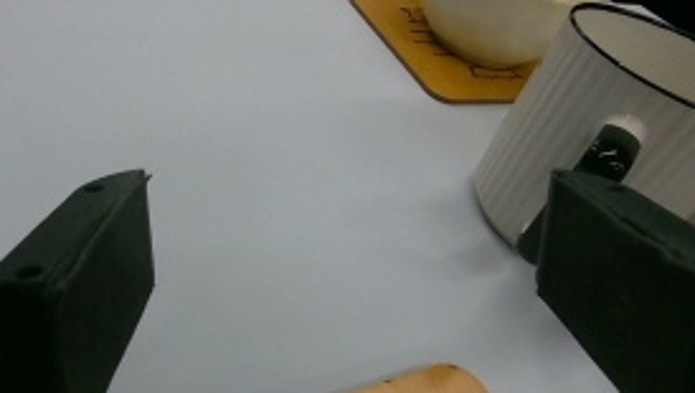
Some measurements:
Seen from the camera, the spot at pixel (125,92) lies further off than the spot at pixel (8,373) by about 192 mm.
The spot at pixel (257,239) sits 219 mm from the camera.
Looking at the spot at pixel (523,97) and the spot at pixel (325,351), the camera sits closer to the spot at pixel (325,351).
